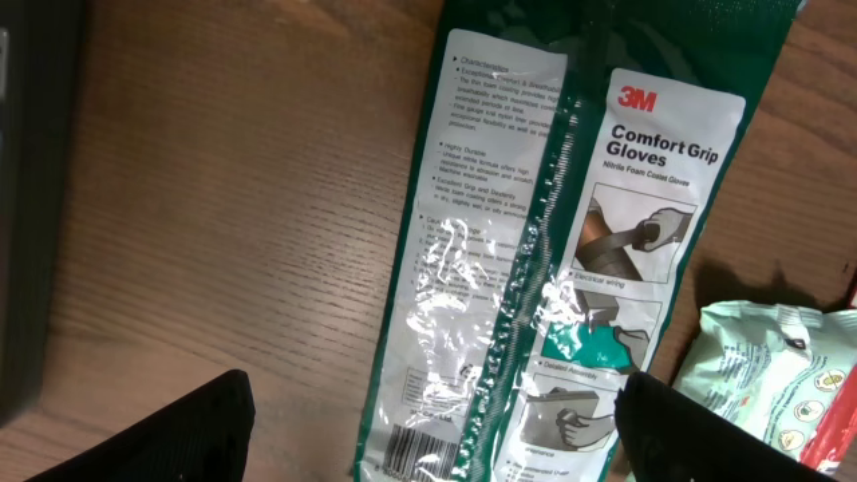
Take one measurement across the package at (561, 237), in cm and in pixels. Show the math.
True size: about 12.9 cm
Opposite edges: (404, 207), (684, 261)
Apparent size = sqrt((684 - 404)^2 + (261 - 207)^2) = 285 px
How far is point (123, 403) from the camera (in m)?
0.247
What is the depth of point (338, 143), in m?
0.201
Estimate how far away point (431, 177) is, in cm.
19.1
